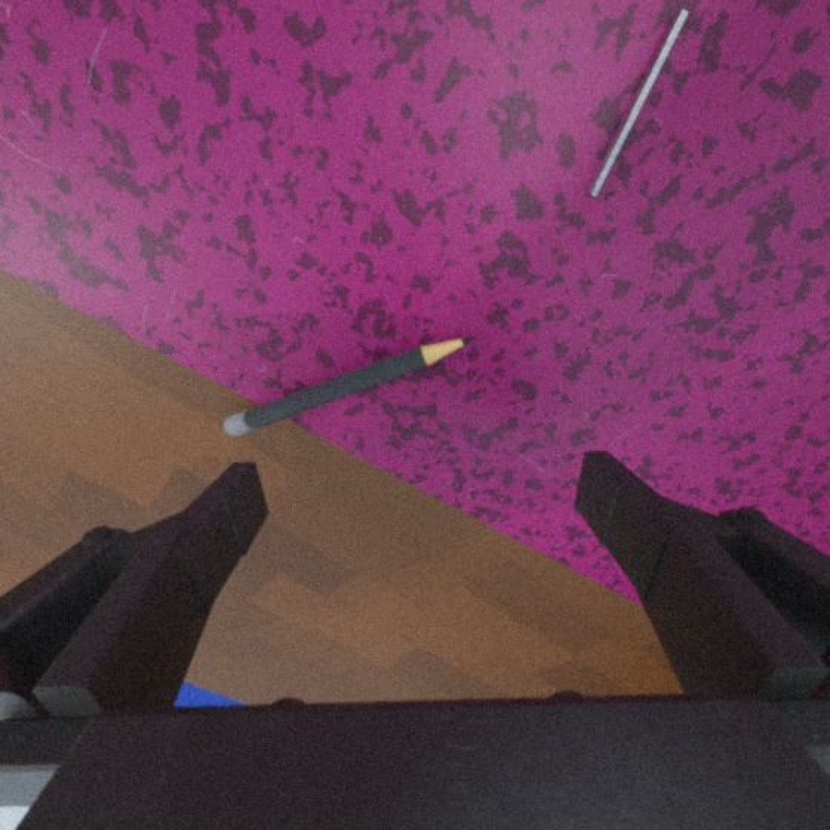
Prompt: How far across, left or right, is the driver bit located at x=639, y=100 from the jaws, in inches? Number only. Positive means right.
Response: 2.2

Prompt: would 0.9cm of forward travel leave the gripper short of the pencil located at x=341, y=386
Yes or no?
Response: yes

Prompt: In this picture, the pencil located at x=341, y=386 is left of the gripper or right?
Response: left

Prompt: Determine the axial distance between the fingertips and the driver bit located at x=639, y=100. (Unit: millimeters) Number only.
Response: 19

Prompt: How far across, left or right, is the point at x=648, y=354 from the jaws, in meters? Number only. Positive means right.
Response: 0.082

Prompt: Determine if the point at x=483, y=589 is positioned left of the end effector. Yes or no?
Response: no

